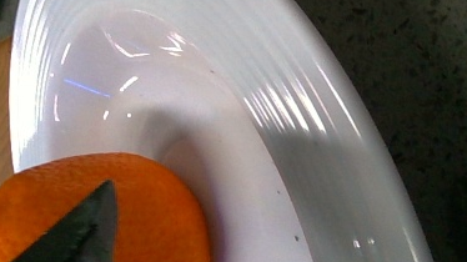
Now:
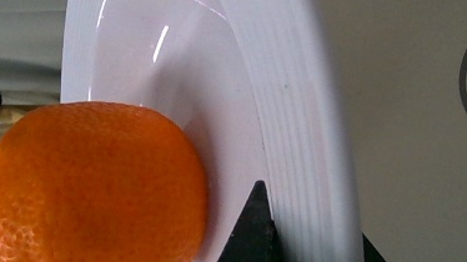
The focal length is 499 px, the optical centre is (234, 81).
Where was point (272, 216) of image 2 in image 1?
on the gripper
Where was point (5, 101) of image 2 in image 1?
out of view
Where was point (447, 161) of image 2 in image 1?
out of view
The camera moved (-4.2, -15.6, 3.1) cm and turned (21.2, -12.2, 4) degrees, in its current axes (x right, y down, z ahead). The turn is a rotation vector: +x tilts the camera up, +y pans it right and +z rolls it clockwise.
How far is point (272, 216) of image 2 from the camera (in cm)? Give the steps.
Same point in image 1: it moves with the camera, so can't triangulate
Estimated depth ≈ 8.6 cm
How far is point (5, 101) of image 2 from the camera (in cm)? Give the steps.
Same point in image 1: out of view, so can't triangulate
Estimated depth ≈ 61.9 cm
